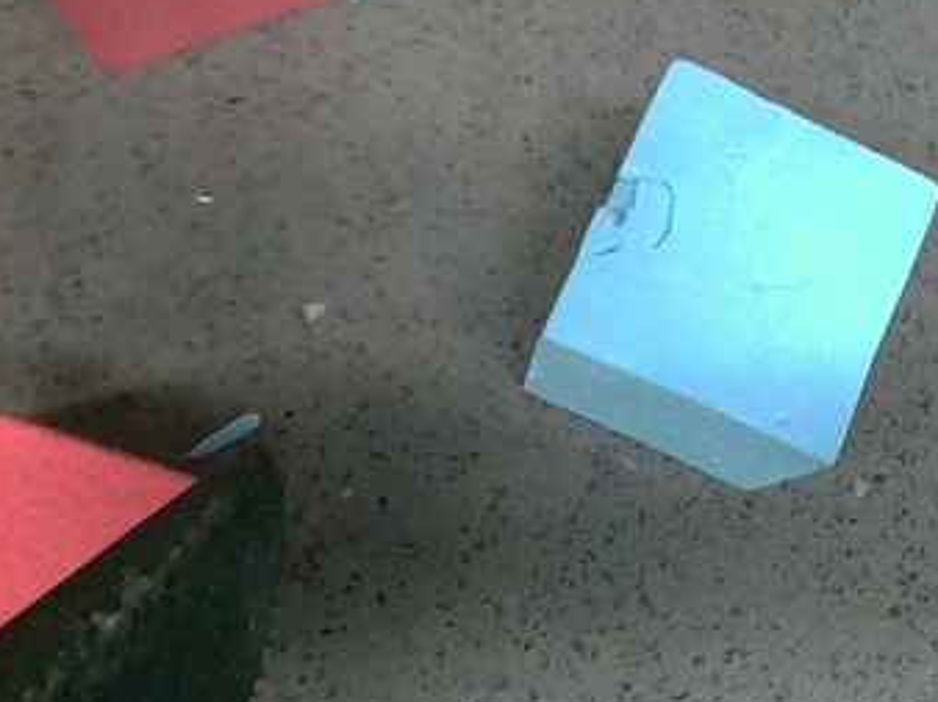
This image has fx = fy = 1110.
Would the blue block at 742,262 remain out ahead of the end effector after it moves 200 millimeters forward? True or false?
false
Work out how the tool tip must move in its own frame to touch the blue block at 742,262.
right by 10 millimeters, down by 31 millimeters and forward by 100 millimeters
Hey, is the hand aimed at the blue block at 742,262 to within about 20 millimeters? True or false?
false
